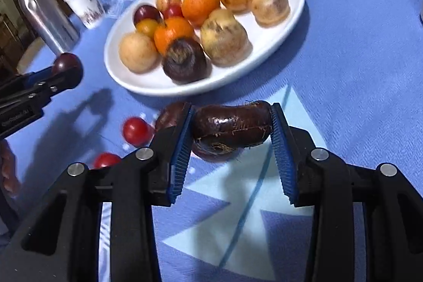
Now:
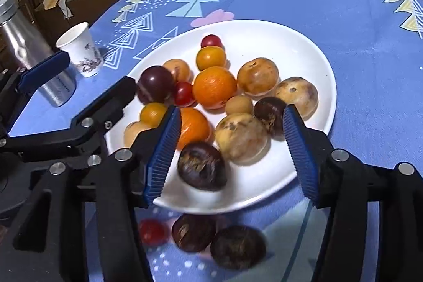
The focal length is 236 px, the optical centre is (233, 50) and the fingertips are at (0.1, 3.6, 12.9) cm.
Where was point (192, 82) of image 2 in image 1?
[181, 4]
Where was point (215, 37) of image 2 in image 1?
out of view
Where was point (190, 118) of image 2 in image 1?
[176, 22]
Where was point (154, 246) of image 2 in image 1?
[138, 144]
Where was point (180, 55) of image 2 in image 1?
out of view
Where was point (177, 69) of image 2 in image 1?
out of view
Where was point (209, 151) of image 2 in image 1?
[191, 44]
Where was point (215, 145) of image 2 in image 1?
[198, 41]
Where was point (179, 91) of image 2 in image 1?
[169, 12]
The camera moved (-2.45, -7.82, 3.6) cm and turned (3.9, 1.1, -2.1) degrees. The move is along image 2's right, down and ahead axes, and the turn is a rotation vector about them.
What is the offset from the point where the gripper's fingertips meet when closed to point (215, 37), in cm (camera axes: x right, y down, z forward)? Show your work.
Same point in image 1: out of view, so can't triangulate
Estimated depth ≈ 31.9 cm
Right of the camera = (x - centre x) · depth / focal length = (215 - 233) · 31.9 / 236 = -2.4 cm
Down from the camera = (y - centre y) · depth / focal length = (37 - 50) · 31.9 / 236 = -1.8 cm
From the fingertips = (right, down, depth) - fingertips = (-2.4, -1.8, 31.9) - (0.1, 3.6, 12.9) = (-2.5, -5.4, 19.0) cm
Is that point where the fingertips would close? no
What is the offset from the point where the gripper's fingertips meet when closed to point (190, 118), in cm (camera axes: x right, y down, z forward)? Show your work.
Same point in image 1: (176, 22)
Lens distortion: small
Without the rotation = (176, 22) rotated by (-3.9, -1.1, 2.1) degrees = (172, 36)
Disparity in y = 36 - 118 = -82 px
Pixels from centre = 36 - 50 = -14 px
Depth = (focal length · move down - pixels from centre · move ahead) / disparity = (236 · (-7.82) - (-14) · 3.6) / (-82) = (-1845.52 - (-50.4)) / (-82) = -1795.12 / (-82) = 21.9 cm
Right of the camera ≈ -4.2 cm
Down from the camera ≈ 6.7 cm
From the fingertips = (right, down, depth) - fingertips = (-4.2, 6.7, 21.9) - (0.1, 3.6, 12.9) = (-4.3, 3.1, 9.0) cm
Is that point where the fingertips would close? no
